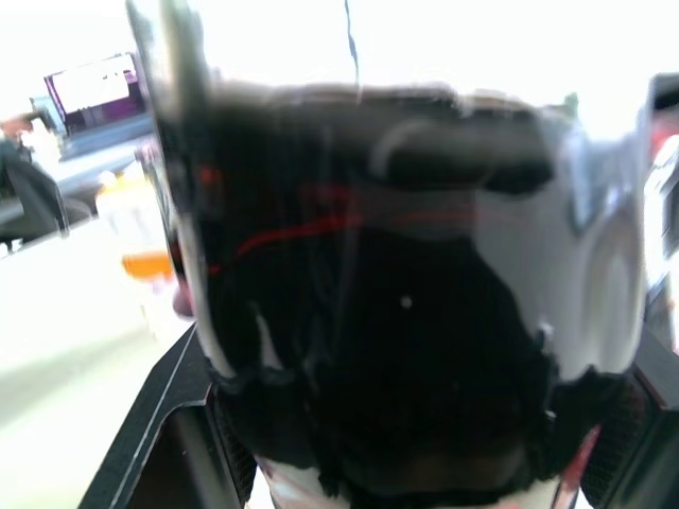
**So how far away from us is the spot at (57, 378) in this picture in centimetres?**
33.9 cm

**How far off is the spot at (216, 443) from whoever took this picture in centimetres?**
6.3 cm

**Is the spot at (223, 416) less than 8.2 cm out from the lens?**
yes

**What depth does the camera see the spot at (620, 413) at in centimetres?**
6.1 cm

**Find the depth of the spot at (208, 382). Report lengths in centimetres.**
6.3 cm

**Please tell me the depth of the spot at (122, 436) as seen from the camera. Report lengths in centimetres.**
5.6 cm

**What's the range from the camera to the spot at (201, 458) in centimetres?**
6.3 cm

